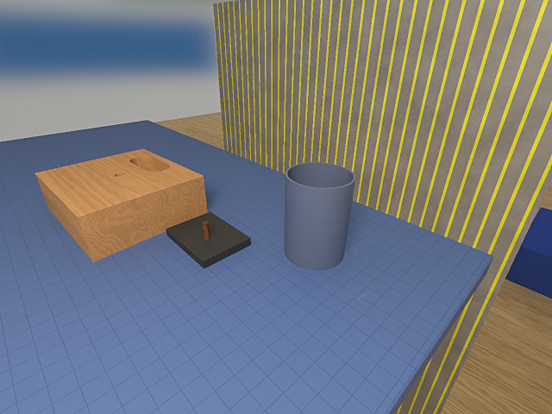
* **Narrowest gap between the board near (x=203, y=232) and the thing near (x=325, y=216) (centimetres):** 4.1
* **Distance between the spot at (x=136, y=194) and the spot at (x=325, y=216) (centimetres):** 22.0
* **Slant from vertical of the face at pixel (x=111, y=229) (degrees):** 0
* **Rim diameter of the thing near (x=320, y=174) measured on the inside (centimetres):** 6.7
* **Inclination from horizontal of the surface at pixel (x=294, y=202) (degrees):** 90
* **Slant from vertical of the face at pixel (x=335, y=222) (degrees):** 1
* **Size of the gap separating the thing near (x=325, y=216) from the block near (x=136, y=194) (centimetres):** 13.2
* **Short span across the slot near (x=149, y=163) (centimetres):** 3.4
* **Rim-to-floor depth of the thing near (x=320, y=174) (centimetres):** 9.4
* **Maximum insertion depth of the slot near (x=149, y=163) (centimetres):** 1.8
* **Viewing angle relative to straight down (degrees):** 62
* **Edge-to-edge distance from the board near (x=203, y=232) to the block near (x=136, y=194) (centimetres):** 1.1
